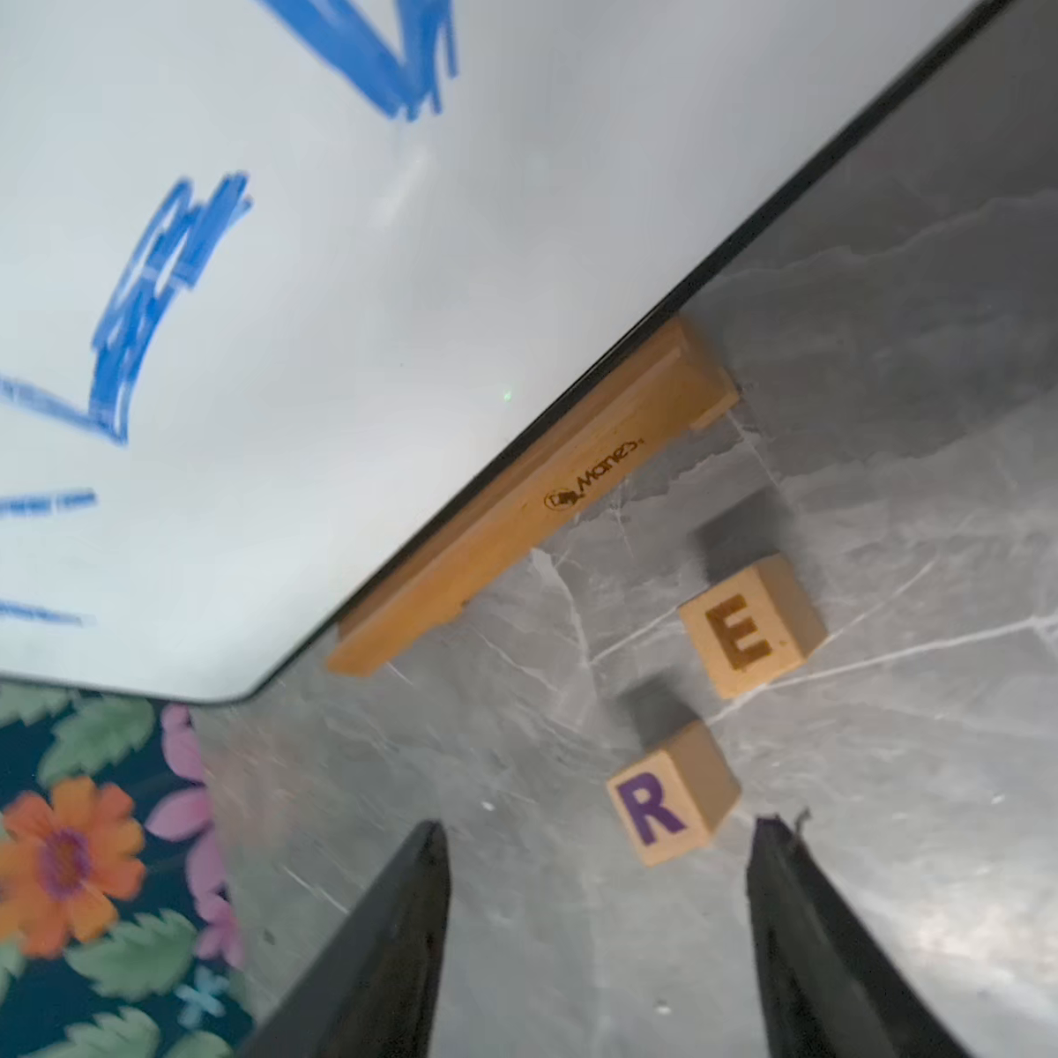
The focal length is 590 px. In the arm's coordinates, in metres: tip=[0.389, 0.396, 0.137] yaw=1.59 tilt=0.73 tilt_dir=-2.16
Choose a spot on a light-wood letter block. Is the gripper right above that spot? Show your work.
Light-wood letter block: pixel (756, 626)
Where the gripper would land: (767, 692)
Gap right in the picture ~ -0.003 m
Gap up in the picture ~ 0.017 m
Picture right, in the arm's axes = (cos(yaw), sin(yaw)) = (cos(1.59), sin(1.59)) = (-0.019, 1.000)
Picture up, in the arm's axes = (-sin(yaw), cos(yaw)) = (-1.000, -0.019)
Move = gap right * picture right + gap up * picture up = -0.003 * (-0.019, 1.000) + 0.017 * (-1.000, -0.019) = (-0.017, -0.003) m
Target = tip + move = (0.389, 0.396) + (-0.017, -0.003) = (0.372, 0.393) m
Length of the move = sqrt((-0.017)**2 + (-0.003)**2) = 0.017 m
Lined up (within 0.02 m)? 0.017 < 0.02, so yes
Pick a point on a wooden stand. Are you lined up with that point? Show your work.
Wooden stand: pixel (668, 391)
Where the gripper would land: (767, 692)
Gap right in the picture ~ -0.021 m
Gap up in the picture ~ 0.077 m
Picture right, in the arm's axes = (cos(yaw), sin(yaw)) = (cos(1.59), sin(1.59)) = (-0.019, 1.000)
Picture up, in the arm's axes = (-sin(yaw), cos(yaw)) = (-1.000, -0.019)
Move = gap right * picture right + gap up * picture up = -0.021 * (-0.019, 1.000) + 0.077 * (-1.000, -0.019) = (-0.077, -0.022) m
Target = tip + move = (0.389, 0.396) + (-0.077, -0.022) = (0.312, 0.374) m
Length of the move = sqrt((-0.077)**2 + (-0.022)**2) = 0.080 m
Lined up (within 0.02 m)? 0.080 >= 0.02, so no
